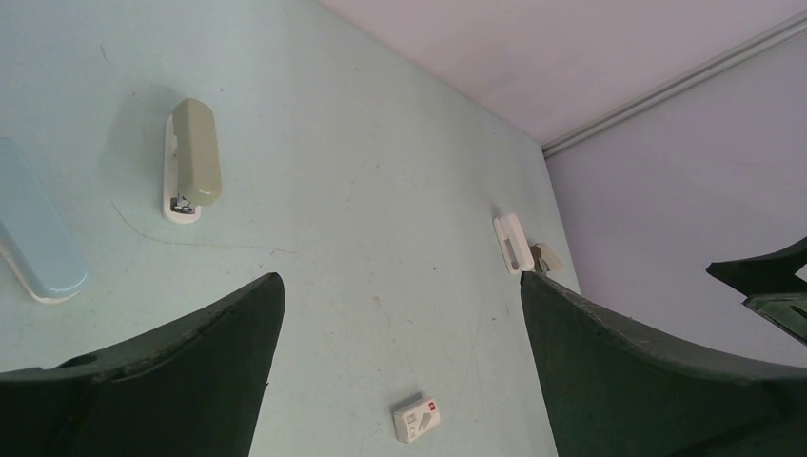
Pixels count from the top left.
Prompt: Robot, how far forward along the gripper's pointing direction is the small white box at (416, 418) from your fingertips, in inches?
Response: 1.7 in from the fingertips.

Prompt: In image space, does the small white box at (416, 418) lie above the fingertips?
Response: No.

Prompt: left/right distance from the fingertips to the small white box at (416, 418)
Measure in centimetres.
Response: I'd say 1.3 cm right.

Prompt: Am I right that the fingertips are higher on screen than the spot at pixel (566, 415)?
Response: Yes.

